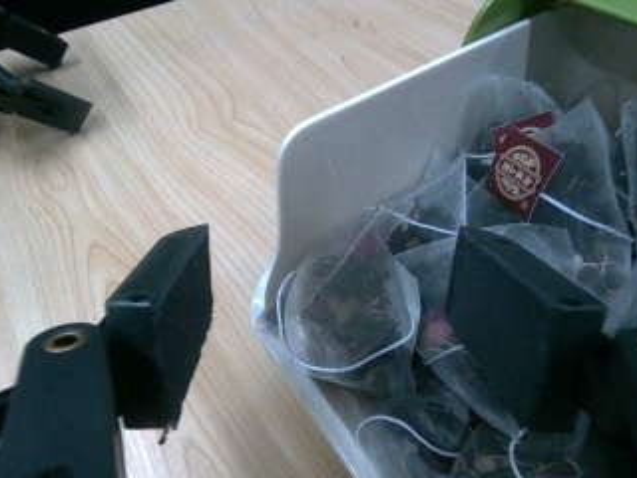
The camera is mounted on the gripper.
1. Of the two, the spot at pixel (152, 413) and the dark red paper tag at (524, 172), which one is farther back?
The dark red paper tag at (524, 172)
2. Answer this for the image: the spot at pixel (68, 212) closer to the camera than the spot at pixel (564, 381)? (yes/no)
No
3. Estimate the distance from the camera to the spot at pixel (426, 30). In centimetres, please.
37.8 cm
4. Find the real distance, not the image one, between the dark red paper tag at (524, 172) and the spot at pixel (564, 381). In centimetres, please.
6.9 cm
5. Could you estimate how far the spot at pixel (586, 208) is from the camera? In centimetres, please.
12.0 cm
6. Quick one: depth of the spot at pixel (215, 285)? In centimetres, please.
21.1 cm
